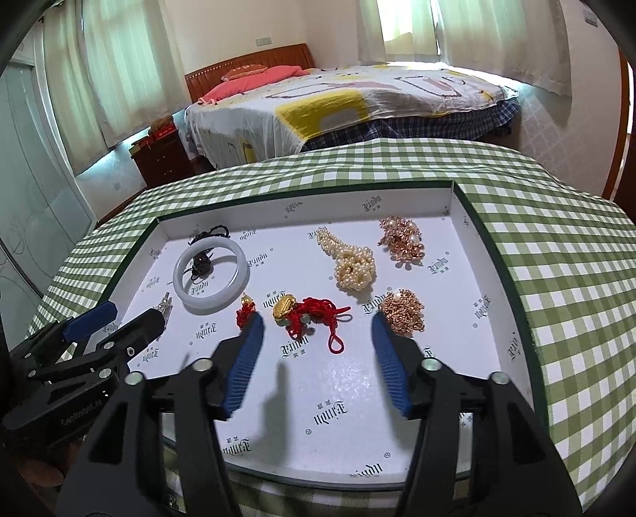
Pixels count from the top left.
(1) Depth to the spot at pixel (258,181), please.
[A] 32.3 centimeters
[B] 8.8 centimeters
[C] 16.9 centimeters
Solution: A
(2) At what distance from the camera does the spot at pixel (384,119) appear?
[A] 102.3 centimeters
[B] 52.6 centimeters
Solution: B
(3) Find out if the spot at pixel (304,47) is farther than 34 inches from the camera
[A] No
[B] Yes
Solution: B
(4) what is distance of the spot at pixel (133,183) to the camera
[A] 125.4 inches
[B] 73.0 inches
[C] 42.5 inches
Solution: B
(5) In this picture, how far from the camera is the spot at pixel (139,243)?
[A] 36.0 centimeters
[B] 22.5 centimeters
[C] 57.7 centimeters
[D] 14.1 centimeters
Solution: B
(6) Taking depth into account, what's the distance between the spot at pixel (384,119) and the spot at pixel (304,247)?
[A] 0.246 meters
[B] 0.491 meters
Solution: B
